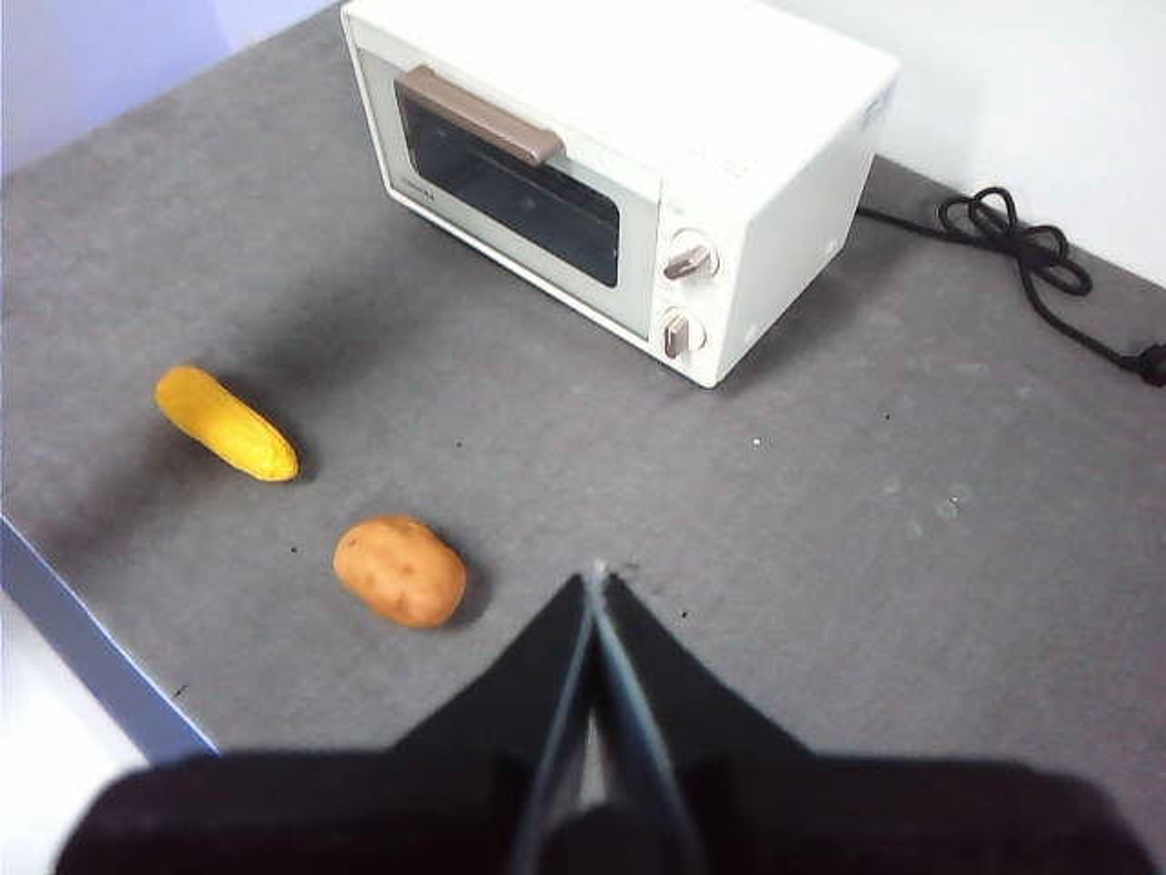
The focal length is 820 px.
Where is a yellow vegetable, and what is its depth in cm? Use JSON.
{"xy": [195, 401], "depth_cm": 61.5}
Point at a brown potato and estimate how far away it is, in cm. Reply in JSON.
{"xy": [390, 560], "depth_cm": 52.6}
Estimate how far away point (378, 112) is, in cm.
67.8
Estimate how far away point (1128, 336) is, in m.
0.712
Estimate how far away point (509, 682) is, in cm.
9.2
